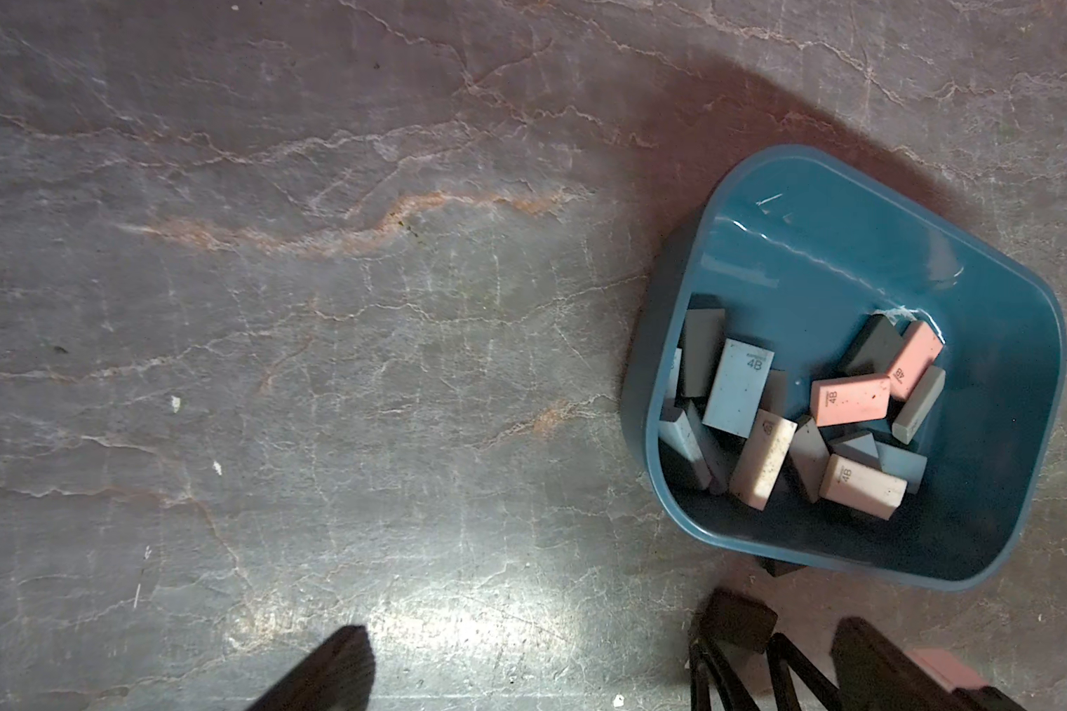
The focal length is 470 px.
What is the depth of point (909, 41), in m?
0.290
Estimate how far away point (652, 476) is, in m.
0.191
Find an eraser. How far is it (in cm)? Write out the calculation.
Pixel: (847, 400)
Edges: (810, 405), (889, 395)
Size in the image = sqrt((889 - 810)^2 + (405 - 395)^2) = 80 px
Real size ≈ 4.9 cm
Distance from the camera = focal length * real size / size in the image = 470 * 4.9 / 80 = 28.8 cm
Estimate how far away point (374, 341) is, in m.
0.214
